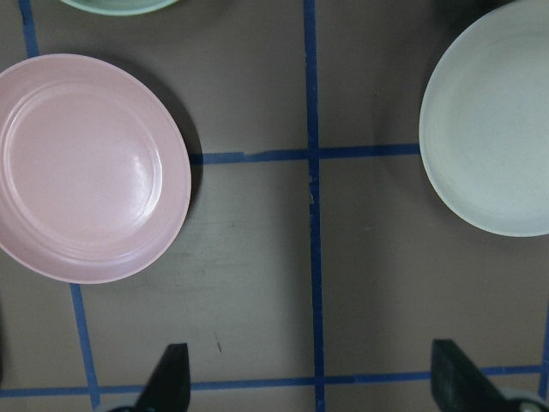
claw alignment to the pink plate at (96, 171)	left: 162 millimeters and up: 69 millimeters
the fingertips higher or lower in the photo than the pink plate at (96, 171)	lower
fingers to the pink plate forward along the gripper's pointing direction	177 millimeters
